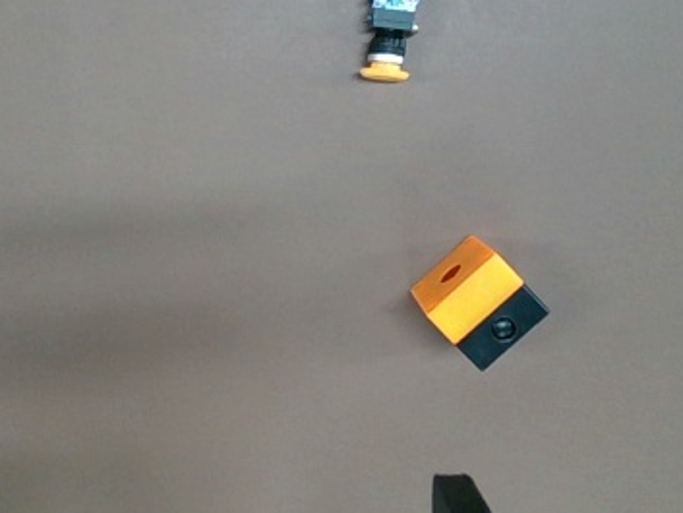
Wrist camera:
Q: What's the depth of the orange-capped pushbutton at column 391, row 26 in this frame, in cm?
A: Around 57.9 centimeters.
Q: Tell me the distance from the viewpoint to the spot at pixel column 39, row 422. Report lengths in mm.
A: I'd estimate 655 millimeters.
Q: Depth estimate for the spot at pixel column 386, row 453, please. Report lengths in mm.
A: It's about 691 millimeters away.
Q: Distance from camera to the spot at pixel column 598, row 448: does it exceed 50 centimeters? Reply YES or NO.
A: YES
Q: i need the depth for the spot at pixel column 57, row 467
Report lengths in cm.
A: Approximately 66.6 centimeters.
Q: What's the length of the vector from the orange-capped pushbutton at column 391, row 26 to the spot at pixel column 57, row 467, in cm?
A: It's about 48.3 centimeters.
